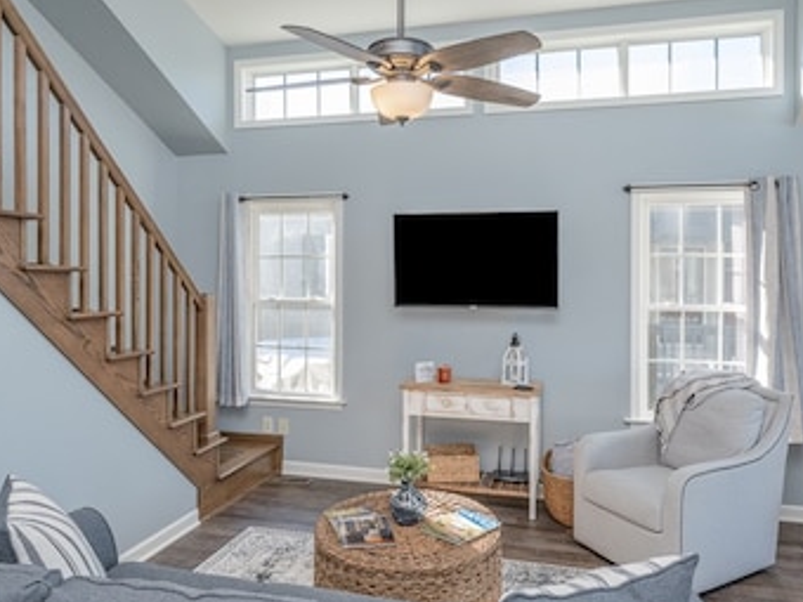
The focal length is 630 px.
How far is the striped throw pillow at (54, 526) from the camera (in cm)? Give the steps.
Edges: (7, 494), (105, 578)
Physical size ≈ 35.7 cm
Size in the image = sqrt((105 - 7)^2 + (578 - 494)^2) = 129 px
Distance = focal length * physical size / size in the image = 630 * 35.7 / 129 = 174.3 cm
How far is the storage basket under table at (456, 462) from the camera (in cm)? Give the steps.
Edges: (427, 466), (480, 466)
Physical size ≈ 34.8 cm
Size in the image = 480 - 427 = 53 px
Distance = focal length * physical size / size in the image = 630 * 34.8 / 53 = 413.7 cm
